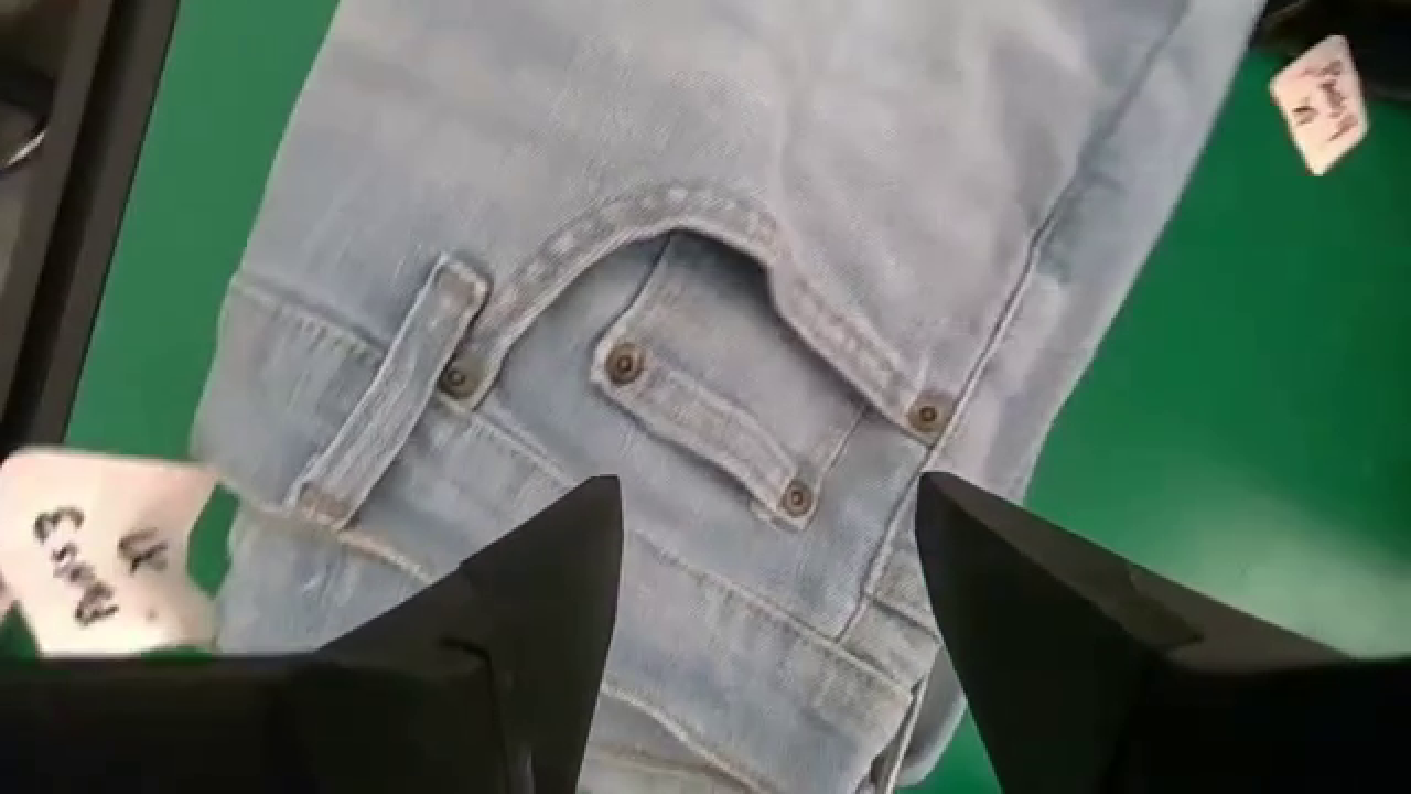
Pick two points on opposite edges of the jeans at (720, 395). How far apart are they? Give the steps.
True size ≈ 21.4 cm
Endpoints: (206, 395), (1065, 395)
Size in the image = 1065 - 206 = 859 px
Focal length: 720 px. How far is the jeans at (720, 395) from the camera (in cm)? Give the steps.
Depth = focal length · true size / size in the image = 720 · 21.4 / 859 = 17.9 cm
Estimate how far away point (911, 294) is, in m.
0.193
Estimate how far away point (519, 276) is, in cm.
15.3
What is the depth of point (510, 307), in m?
0.153
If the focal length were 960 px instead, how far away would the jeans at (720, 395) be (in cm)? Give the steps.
Depth = focal length · true size / size in the image = 960 · 21.4 / 859 = 23.9 cm
